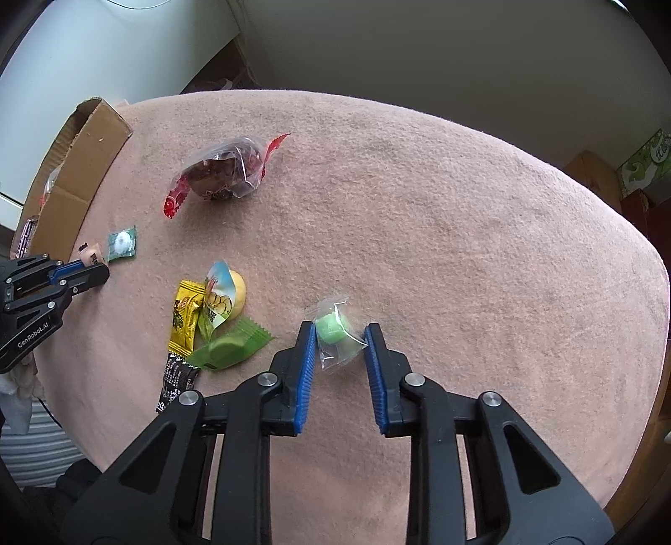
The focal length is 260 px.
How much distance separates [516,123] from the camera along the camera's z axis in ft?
1.509

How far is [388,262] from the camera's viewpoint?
0.131 meters

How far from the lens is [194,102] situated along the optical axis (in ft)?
0.601

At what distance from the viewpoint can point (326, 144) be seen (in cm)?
15.1

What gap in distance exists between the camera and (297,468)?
0.363ft

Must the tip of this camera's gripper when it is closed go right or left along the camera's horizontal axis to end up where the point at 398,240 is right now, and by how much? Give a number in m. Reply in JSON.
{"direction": "right", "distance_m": 0.031}

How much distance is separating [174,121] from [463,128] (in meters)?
0.247

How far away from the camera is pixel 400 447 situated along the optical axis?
0.355ft

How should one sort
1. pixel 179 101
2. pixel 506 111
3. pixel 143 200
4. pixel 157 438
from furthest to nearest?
pixel 506 111 > pixel 179 101 > pixel 143 200 > pixel 157 438

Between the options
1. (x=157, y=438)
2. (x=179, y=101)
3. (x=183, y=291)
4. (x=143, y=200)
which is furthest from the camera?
(x=179, y=101)

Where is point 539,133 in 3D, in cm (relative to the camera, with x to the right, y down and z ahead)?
(52.0, -33.8, 44.2)

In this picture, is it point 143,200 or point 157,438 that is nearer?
point 157,438

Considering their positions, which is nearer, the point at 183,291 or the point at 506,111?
the point at 183,291

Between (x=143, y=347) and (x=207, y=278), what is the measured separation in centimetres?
8.0

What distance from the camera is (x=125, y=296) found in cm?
14.7

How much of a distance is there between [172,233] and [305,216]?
0.319 feet

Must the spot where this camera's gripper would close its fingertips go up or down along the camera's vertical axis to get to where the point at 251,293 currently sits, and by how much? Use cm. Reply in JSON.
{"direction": "up", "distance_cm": 2.1}

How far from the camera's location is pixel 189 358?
0.387 feet

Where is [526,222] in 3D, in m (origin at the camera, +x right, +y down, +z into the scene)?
(0.116, -0.026, 0.126)

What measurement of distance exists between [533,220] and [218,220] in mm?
199

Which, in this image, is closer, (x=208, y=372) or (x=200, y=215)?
(x=208, y=372)

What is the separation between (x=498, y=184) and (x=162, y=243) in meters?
0.226

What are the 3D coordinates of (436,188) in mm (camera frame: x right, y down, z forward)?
(57, -44, 137)

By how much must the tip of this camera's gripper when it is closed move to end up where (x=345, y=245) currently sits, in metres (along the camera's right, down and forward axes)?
(0.003, -0.047, 0.006)

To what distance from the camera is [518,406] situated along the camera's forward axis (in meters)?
0.103

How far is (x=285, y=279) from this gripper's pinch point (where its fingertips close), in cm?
4.1

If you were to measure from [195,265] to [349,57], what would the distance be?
0.611 metres
